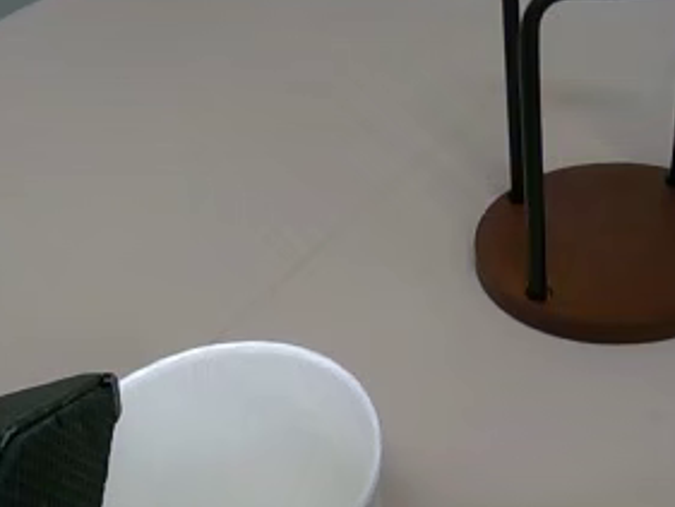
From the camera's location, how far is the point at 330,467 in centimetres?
19.4

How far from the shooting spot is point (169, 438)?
0.223m

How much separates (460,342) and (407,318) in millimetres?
25

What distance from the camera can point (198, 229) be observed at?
1.410ft

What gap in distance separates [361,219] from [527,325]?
3.97 inches

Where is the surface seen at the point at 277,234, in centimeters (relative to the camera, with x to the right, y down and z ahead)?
(-2.6, -0.8, 41.6)

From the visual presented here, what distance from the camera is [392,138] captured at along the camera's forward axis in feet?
1.531

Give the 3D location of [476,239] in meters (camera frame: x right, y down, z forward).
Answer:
(0.055, -0.005, 0.377)

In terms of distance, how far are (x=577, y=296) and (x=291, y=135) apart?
0.197 meters

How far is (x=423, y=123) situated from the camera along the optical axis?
1.548ft

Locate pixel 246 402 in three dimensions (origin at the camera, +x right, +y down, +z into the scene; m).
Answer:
(-0.021, 0.035, 0.221)

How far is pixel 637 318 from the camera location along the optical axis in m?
0.324

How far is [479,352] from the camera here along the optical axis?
33.5 cm

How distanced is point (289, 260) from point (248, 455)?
0.192m

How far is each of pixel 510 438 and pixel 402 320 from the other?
72 millimetres

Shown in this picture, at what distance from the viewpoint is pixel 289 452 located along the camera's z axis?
20.5cm

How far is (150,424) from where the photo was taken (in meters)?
0.226
